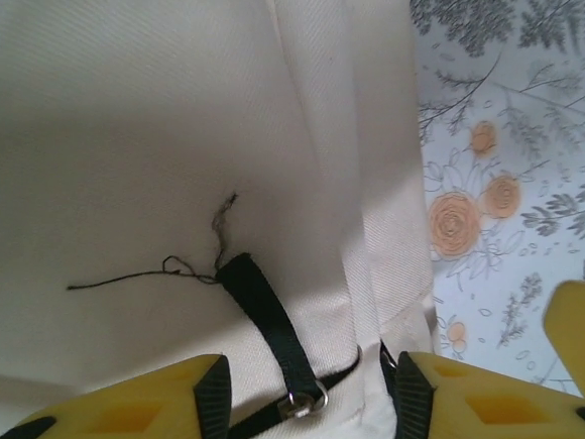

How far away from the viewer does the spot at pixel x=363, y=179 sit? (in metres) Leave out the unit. 0.149
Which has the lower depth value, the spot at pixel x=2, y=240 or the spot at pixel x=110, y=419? spot at pixel x=110, y=419
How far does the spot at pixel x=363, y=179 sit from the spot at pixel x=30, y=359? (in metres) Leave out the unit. 0.116
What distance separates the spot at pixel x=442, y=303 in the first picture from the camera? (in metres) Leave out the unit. 0.229
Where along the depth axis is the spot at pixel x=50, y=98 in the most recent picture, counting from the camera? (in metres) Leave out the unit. 0.092
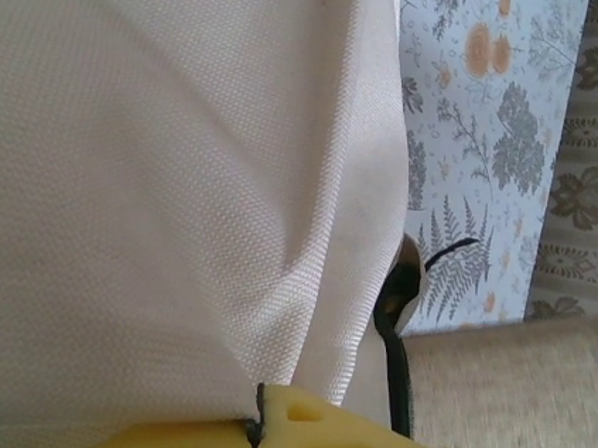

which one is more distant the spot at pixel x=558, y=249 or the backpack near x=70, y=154 spot at pixel x=558, y=249
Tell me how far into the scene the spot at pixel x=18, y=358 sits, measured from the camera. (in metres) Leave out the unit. 0.068
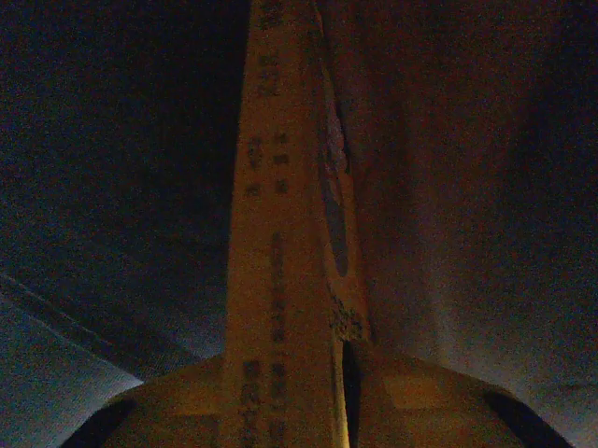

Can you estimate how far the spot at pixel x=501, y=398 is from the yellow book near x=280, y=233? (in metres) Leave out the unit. 0.048
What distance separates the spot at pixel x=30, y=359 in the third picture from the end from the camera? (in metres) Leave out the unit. 0.098
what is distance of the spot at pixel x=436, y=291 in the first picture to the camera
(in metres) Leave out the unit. 0.227
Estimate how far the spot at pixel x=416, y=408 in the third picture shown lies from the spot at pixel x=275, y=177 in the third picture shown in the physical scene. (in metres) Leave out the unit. 0.049
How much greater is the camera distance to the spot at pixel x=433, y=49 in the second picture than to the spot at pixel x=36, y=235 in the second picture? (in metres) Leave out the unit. 0.299
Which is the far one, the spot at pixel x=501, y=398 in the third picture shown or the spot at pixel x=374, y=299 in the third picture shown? spot at pixel x=374, y=299 in the third picture shown
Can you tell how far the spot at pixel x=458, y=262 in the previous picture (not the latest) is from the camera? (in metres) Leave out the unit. 0.449
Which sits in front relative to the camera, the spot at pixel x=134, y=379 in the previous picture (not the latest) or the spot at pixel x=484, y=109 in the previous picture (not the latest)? spot at pixel x=134, y=379 in the previous picture (not the latest)
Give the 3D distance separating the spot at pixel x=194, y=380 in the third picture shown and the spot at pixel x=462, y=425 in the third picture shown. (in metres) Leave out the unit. 0.049
